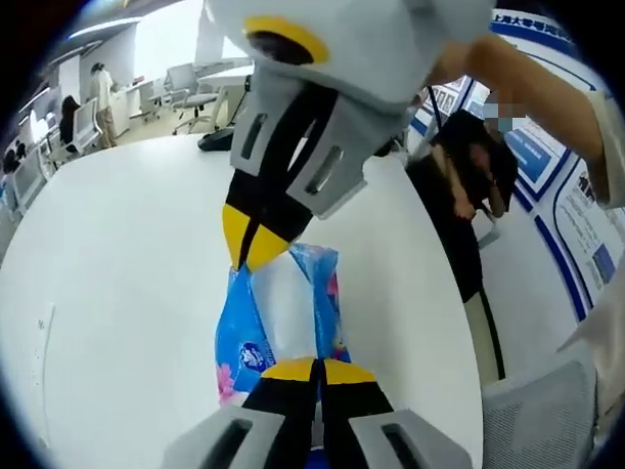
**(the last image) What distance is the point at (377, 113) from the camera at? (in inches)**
3.2 in

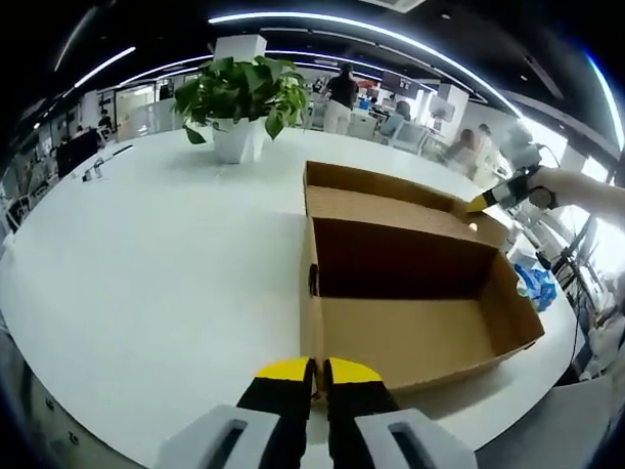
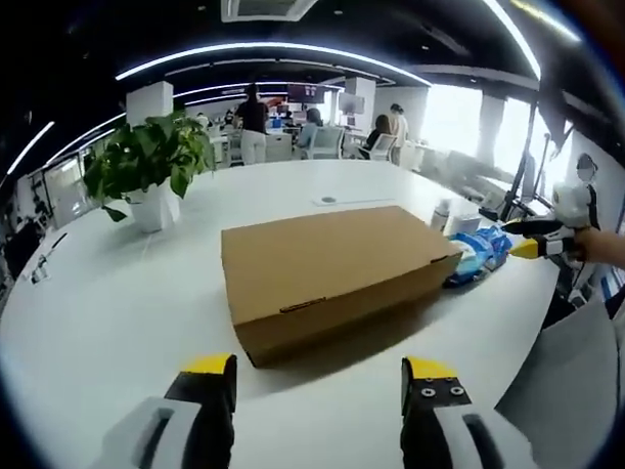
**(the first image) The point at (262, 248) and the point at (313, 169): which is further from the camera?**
the point at (262, 248)

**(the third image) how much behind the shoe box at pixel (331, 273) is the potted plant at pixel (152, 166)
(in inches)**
5.9 in

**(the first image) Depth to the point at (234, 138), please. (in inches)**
4.2 in

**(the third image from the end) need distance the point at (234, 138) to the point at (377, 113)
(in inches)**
3.0 in

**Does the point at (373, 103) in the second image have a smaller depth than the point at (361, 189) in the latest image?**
no

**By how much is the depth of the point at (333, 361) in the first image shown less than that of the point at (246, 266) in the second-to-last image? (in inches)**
6.7 in

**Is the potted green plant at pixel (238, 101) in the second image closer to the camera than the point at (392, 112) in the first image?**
no

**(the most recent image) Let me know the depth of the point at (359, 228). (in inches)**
11.2 in

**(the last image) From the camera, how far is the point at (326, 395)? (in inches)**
6.9 in

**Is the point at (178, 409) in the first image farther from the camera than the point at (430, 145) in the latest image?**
no

